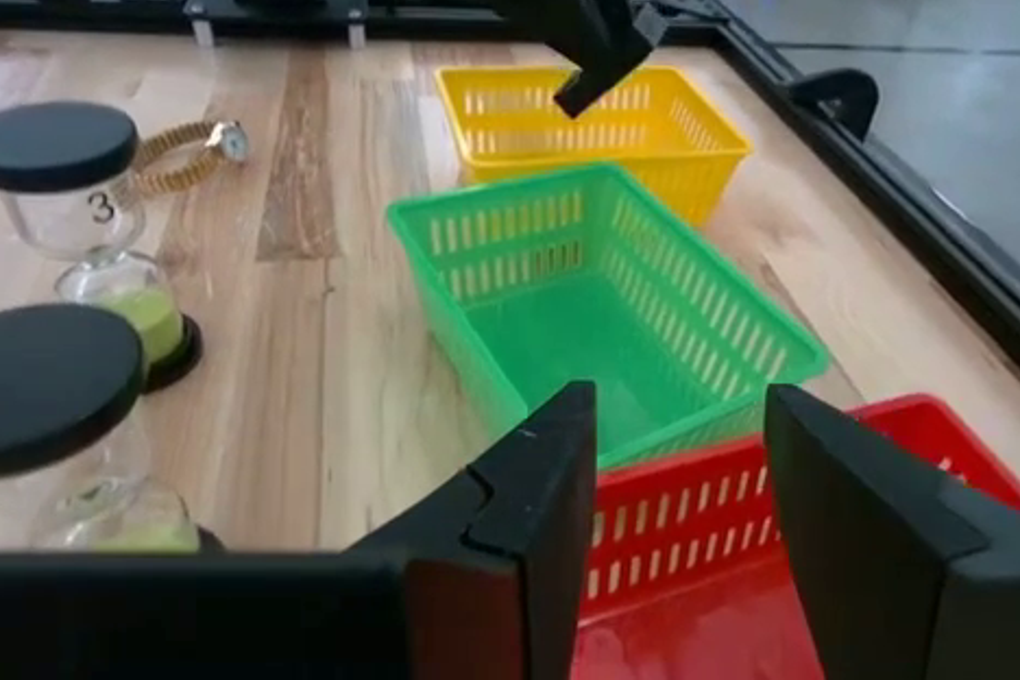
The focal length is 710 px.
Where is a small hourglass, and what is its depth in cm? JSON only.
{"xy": [51, 153], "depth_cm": 21.5}
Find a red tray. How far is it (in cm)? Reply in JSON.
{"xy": [689, 604], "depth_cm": 23.1}
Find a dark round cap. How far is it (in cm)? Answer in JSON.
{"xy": [31, 375], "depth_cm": 15.1}
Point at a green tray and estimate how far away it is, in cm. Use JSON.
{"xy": [578, 290], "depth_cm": 35.1}
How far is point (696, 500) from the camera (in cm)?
21.7
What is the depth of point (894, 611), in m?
0.07
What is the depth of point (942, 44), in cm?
355.0
